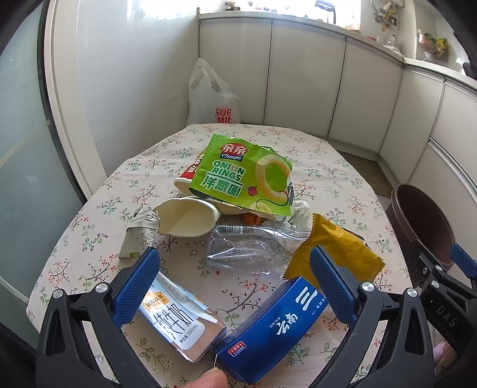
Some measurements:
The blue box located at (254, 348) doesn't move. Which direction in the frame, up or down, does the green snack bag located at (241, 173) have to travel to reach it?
down
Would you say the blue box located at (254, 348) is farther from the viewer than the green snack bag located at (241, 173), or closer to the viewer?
closer
